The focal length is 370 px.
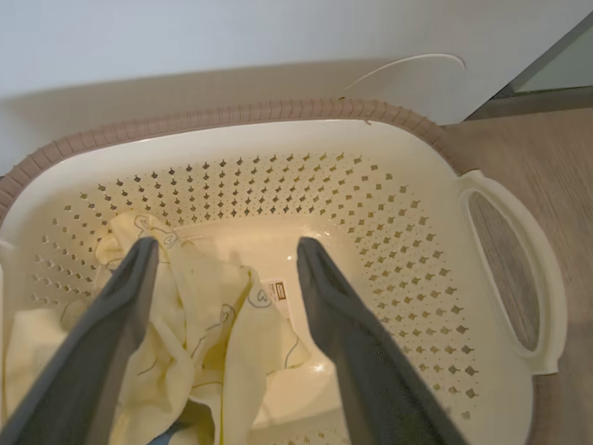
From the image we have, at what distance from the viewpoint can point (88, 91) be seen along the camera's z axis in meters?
0.217

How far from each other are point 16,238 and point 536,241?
0.291 m

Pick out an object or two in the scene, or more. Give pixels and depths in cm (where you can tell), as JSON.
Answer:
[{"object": "white washing machine", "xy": [127, 27], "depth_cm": 17.7}, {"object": "cream basket", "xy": [508, 250]}]

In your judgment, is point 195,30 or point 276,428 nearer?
point 195,30

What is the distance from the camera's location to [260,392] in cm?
25.2

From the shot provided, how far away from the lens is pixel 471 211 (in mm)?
246

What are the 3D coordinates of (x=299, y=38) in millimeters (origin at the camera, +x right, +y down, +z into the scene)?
(2, -115, 224)

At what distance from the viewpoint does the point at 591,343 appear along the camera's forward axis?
1.408 ft

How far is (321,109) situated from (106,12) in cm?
14.1

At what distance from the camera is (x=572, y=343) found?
42.3 centimetres

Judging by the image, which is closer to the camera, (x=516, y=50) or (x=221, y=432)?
(x=221, y=432)

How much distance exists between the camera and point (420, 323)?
29.1 cm

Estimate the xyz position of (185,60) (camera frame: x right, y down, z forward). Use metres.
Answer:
(-0.069, -0.102, 0.215)

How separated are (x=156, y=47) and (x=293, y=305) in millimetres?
249

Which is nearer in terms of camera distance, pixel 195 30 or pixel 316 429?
pixel 195 30

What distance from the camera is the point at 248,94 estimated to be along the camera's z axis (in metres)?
0.266

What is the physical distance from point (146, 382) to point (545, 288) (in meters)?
0.226

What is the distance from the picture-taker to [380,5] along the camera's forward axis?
21.4cm
